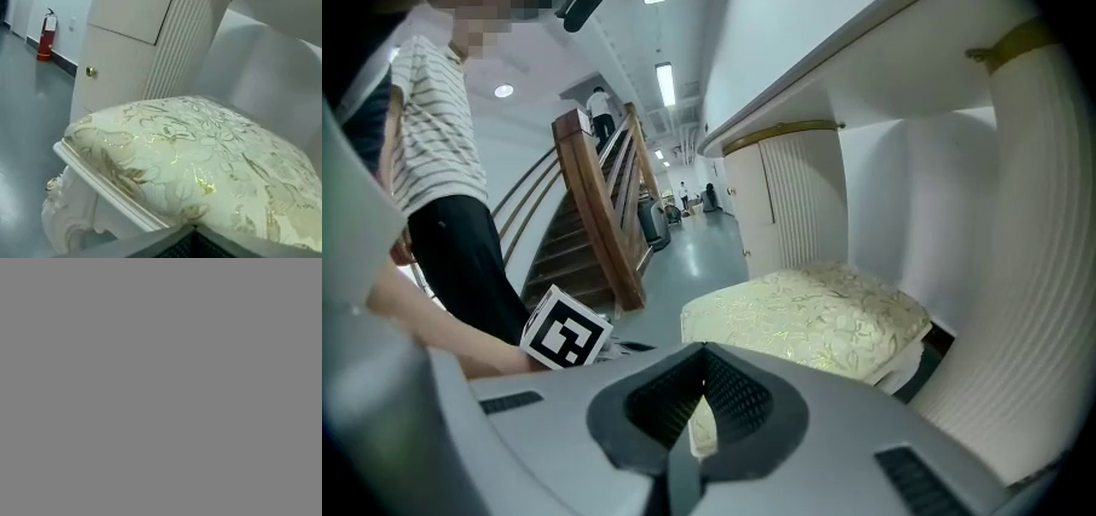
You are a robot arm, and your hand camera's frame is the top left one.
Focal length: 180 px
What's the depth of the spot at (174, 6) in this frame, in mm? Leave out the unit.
409
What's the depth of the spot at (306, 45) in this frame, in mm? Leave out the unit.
596
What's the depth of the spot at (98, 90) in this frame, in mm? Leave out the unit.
506
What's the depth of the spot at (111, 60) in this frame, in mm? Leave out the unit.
468
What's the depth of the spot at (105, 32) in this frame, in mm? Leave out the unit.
446
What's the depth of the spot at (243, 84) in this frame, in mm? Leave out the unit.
792
